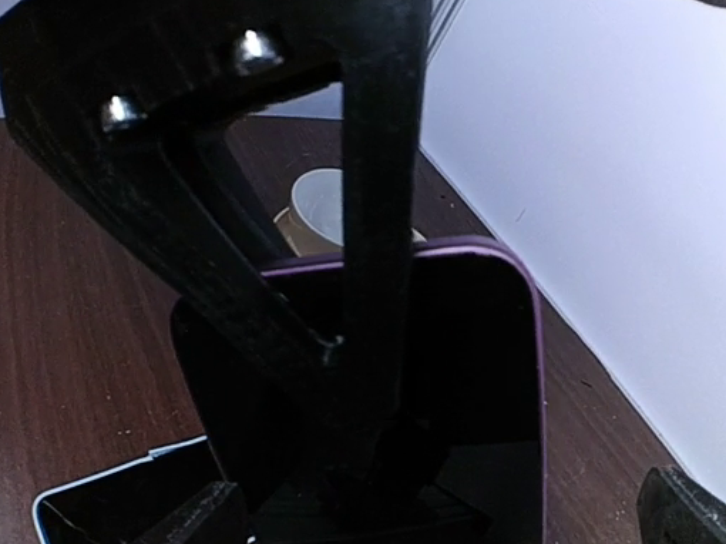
Q1. how much to move the arm left or right and up or down so it lines up with the phone at (473, 366)
Reply in plain English.
A1. 0.2 in right and 1.3 in up to line up with the phone at (473, 366).

Q2. Say the depth of the phone at (473, 366). Tell me briefly.
A2. Somewhere near 3.4 in.

